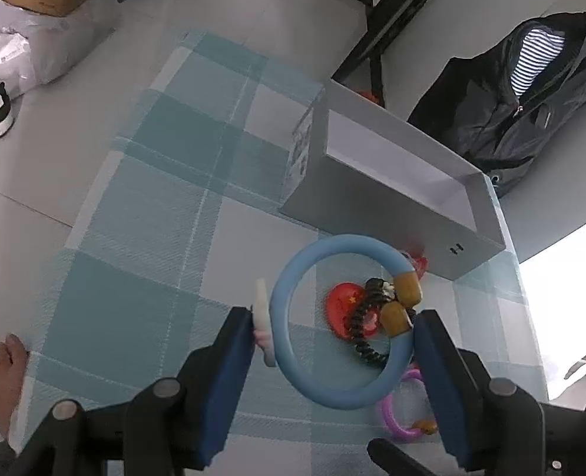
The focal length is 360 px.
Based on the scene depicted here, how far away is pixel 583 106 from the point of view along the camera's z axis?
44.0 centimetres

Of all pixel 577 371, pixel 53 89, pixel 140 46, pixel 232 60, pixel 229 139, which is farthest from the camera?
pixel 140 46

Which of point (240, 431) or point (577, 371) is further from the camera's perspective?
point (577, 371)

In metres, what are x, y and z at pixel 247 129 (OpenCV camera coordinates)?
(-0.038, -0.088, 0.284)

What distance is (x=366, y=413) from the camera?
0.670ft

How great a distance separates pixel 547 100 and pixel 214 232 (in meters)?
0.519

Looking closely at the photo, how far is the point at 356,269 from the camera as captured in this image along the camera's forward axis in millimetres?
264

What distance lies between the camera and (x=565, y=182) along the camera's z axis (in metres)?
0.456

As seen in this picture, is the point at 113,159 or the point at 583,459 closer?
the point at 583,459

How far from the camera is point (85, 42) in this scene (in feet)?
2.335

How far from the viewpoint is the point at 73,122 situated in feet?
2.192

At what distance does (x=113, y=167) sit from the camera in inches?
8.10

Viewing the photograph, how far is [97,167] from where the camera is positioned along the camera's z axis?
0.654 m

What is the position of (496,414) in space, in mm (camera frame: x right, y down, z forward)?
(44, 40, 64)

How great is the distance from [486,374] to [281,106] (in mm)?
298

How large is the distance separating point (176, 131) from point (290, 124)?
11.0cm

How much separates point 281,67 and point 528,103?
0.386 meters

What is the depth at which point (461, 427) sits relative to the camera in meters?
0.065

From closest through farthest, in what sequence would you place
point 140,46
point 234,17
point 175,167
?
point 175,167 < point 140,46 < point 234,17

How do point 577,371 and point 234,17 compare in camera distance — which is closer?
point 577,371

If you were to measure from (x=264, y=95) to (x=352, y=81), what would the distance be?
1.137 metres

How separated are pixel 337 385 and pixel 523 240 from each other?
47.6 centimetres

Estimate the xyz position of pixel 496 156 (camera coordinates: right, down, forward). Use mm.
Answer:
(330, -133, 516)
